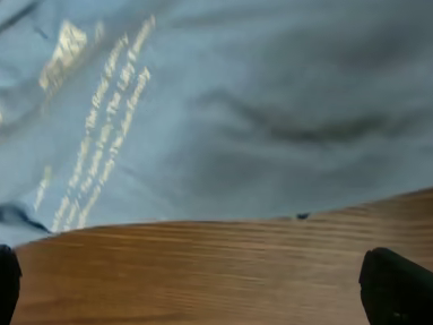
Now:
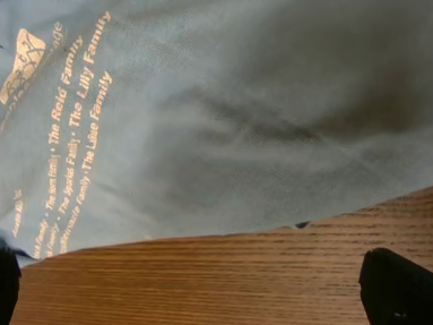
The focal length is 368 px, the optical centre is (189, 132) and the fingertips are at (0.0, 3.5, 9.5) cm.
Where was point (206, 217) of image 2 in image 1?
[217, 203]
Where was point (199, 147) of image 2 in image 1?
[220, 141]
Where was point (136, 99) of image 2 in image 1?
[170, 94]
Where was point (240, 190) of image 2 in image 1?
[251, 181]
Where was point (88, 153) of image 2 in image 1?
[118, 138]
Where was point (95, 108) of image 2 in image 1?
[132, 99]
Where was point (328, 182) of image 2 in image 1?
[331, 180]
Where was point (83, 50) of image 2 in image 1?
[127, 47]
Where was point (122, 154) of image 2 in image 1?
[149, 142]
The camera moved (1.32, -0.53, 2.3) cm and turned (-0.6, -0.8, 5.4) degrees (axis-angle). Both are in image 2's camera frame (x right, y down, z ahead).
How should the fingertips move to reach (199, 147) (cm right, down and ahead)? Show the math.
Match in image 1: (220, 141)
Lens distortion: small
With the camera's turn undone = (220, 141) rotated by (0.6, 0.8, -5.4) degrees = (226, 134)
Shift in x = 226 - 199 = 27 px
Pixels from centre = 226 - 189 = 37 px
Depth = (focal length × move right - pixels from centre × move ahead) / shift = (368 × 1.32 - 37 × 2.3) / 27 = (485.76 - 85.1) / 27 = 400.66 / 27 = 14.8 cm
Right of the camera = (x - centre x) × depth / focal length = (199 - 189) × 14.8 / 368 = 0.4 cm
Down from the camera = (y - centre y) × depth / focal length = (147 - 132) × 14.8 / 368 = 0.6 cm
From the fingertips = (right, down, depth) - fingertips = (0.4, 0.6, 14.8) - (0.0, 3.5, 9.5) = (0.4, -2.9, 5.3) cm
If I closed now, would that point be between the fingertips? no
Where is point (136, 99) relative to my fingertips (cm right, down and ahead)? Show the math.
Match in image 1: (170, 94)
Lens distortion: small
With the camera's turn undone = (170, 94) rotated by (0.6, 0.8, -5.4) degrees = (171, 92)
Shift in x = 171 - 136 = 35 px
Pixels from centre = 171 - 189 = -18 px
Depth = (focal length × move right - pixels from centre × move ahead) / shift = (368 × 1.32 - (-18) × 2.3) / 35 = (485.76 - (-41.4)) / 35 = 527.16 / 35 = 15.1 cm
Right of the camera = (x - centre x) × depth / focal length = (136 - 189) × 15.1 / 368 = -2.2 cm
Down from the camera = (y - centre y) × depth / focal length = (99 - 132) × 15.1 / 368 = -1.4 cm
From the fingertips = (right, down, depth) - fingertips = (-2.2, -1.4, 15.1) - (0.0, 3.5, 9.5) = (-2.2, -4.9, 5.6) cm
If I closed now, would that point be between the fingertips? no
